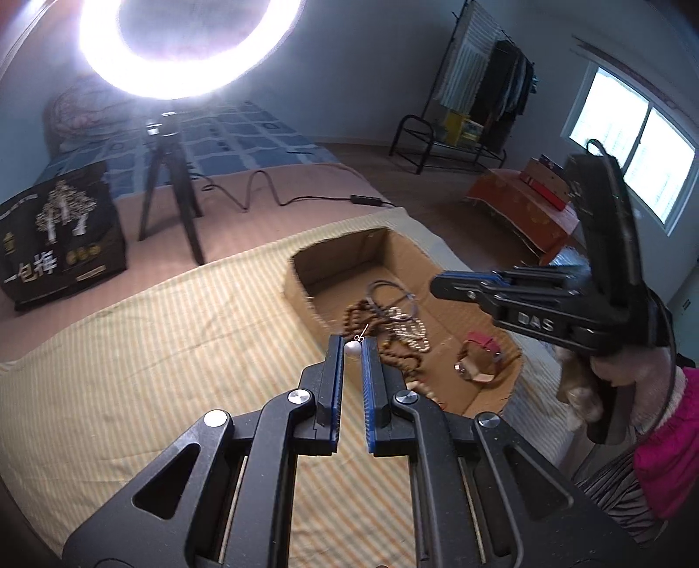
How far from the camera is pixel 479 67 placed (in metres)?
1.450

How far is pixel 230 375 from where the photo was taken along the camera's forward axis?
23.0 centimetres

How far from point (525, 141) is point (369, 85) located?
2.042m

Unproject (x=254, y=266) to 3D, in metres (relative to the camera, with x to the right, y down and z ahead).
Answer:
(-0.124, -0.012, 0.339)

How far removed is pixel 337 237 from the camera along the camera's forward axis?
1.045ft

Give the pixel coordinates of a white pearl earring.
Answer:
(351,348)

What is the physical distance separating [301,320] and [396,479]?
0.196 metres

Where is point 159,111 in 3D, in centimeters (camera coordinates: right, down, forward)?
(-22.1, -19.1, 21.0)

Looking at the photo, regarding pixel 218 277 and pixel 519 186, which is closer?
pixel 218 277

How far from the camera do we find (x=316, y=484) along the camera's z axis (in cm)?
17.9

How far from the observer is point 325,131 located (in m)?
1.712

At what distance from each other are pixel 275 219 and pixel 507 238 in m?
1.517

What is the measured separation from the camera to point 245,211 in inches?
16.79

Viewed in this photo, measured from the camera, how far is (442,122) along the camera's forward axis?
6.082 ft

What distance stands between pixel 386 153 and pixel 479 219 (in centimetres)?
90.0

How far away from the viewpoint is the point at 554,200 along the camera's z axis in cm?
137.4

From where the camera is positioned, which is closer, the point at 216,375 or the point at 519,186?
the point at 216,375

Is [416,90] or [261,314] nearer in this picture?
[261,314]
